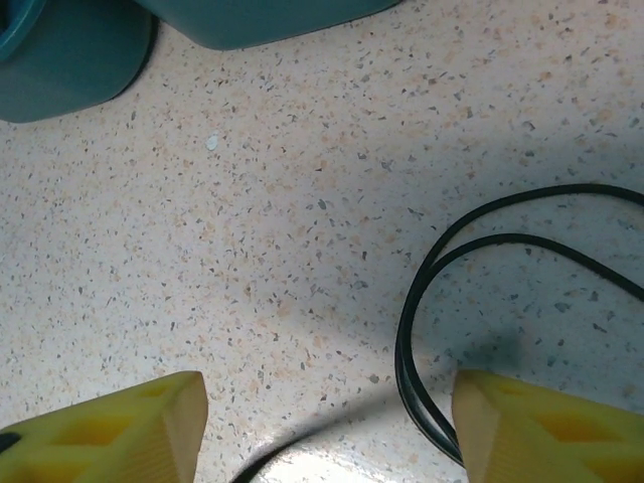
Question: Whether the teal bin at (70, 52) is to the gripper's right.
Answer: no

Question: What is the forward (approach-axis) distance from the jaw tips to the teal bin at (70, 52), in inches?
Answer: 5.5 inches

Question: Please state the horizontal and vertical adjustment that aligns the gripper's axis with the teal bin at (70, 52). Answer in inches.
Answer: left by 4.9 inches and up by 2.9 inches

